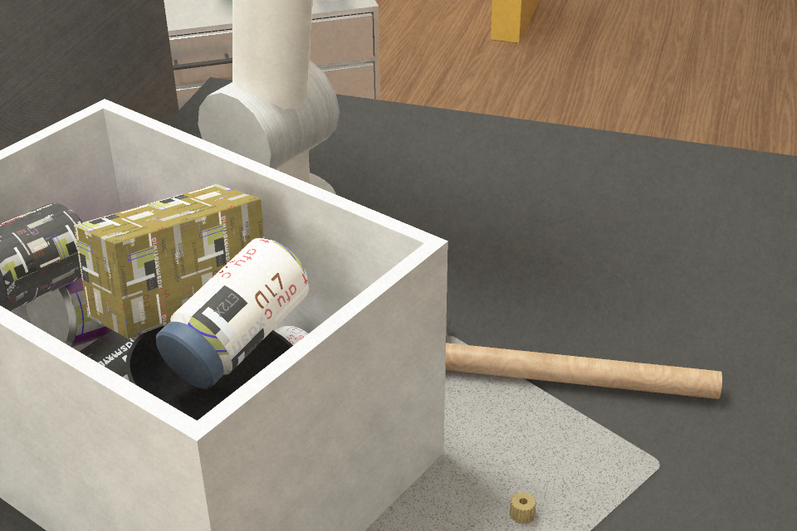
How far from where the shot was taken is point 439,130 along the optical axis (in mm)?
1438

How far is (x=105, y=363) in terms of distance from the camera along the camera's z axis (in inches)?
38.58

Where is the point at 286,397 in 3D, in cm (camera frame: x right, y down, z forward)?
(-7.3, 8.6, 75.0)

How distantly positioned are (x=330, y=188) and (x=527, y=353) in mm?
334

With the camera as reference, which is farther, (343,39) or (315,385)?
(343,39)

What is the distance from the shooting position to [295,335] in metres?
0.969

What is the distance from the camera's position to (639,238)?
48.91 inches

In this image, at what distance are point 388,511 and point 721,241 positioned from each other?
0.520 metres

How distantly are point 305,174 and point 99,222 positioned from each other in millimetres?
380

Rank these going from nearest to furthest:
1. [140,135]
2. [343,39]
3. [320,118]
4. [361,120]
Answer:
[140,135] → [320,118] → [361,120] → [343,39]

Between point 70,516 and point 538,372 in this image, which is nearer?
point 70,516

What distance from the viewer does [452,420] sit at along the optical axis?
101.5 cm

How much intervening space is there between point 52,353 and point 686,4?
3.601 m

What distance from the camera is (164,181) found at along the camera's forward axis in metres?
1.023

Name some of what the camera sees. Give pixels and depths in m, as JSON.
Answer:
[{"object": "hammer", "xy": [583, 370], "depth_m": 1.034}, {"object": "gear", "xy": [522, 508], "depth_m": 0.911}]

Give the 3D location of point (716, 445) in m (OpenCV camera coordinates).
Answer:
(0.273, 0.155, 0.989)

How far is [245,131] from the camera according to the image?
1141 millimetres

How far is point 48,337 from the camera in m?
0.767
